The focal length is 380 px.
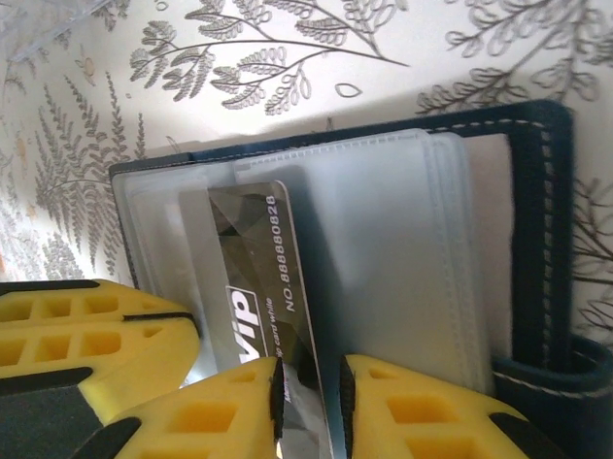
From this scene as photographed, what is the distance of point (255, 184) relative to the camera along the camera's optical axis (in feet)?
0.29

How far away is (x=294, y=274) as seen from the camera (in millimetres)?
87

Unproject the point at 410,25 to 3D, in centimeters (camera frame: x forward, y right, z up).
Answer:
(7.4, 2.1, 4.0)

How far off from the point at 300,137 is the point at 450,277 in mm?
51

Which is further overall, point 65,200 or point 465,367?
point 65,200

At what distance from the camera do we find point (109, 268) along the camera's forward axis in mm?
197

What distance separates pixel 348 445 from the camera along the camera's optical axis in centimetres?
8.9

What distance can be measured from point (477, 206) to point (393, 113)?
0.03 metres

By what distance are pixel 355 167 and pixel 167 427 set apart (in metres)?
0.06

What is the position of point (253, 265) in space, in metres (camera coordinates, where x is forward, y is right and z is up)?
(0.097, -0.014, -0.009)

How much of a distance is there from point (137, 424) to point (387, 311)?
5.1 centimetres

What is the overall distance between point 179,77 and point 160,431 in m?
0.11

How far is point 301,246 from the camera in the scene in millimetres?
91

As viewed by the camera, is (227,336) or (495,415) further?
(227,336)

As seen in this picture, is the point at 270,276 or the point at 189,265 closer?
the point at 270,276

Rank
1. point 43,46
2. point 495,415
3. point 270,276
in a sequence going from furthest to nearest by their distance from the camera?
point 43,46, point 270,276, point 495,415

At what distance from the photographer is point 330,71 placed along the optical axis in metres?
0.09

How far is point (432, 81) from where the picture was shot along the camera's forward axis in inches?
2.92

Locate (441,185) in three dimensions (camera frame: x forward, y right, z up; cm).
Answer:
(6.7, 2.4, 0.8)

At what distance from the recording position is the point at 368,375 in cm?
7.9

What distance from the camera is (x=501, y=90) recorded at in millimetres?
67

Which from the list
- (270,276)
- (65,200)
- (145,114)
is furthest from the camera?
(65,200)

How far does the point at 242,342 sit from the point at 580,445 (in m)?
0.08
